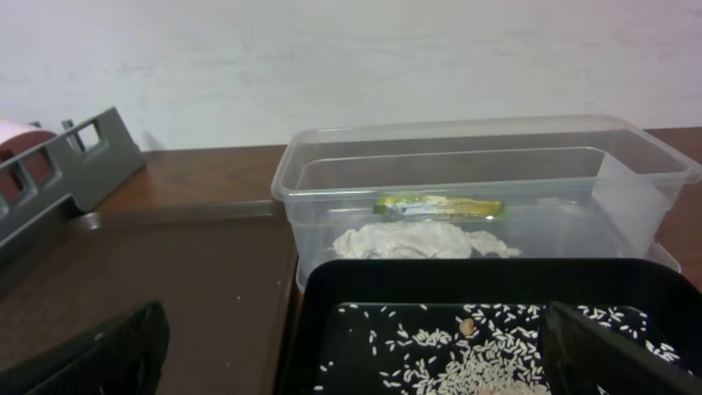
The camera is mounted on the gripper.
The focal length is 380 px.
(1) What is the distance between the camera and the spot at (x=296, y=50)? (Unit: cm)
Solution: The spot at (x=296, y=50) sits about 56.0 cm away.
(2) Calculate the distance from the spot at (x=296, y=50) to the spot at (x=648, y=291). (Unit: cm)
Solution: About 50.4 cm.
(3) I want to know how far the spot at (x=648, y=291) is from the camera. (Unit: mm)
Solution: 282 mm or so.
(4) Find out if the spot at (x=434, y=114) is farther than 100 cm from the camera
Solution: no
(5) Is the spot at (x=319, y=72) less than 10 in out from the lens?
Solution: no
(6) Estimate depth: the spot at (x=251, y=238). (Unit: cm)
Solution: About 41.2 cm.
